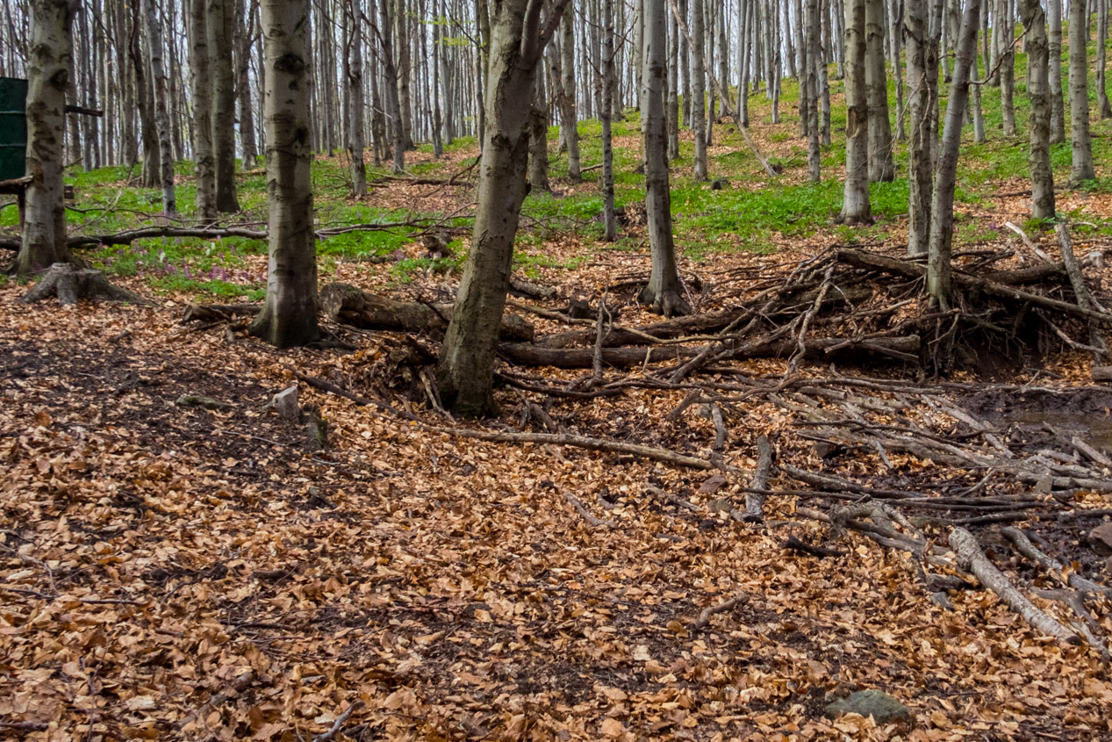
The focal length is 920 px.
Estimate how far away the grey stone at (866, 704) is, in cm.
382.2
